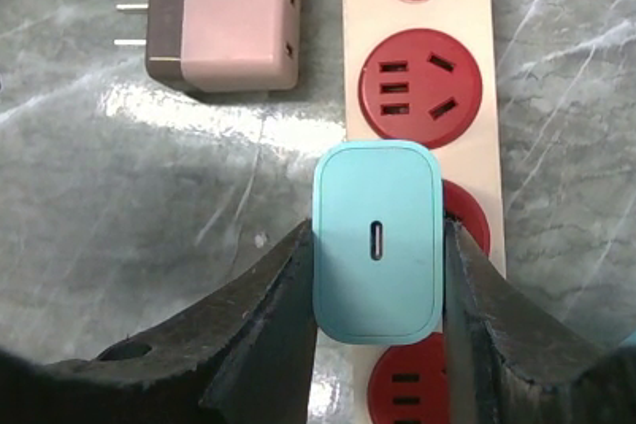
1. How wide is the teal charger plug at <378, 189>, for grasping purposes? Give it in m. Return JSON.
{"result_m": 0.027}
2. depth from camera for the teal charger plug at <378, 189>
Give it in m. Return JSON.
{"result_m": 0.132}
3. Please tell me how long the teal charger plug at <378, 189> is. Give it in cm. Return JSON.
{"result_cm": 4.2}
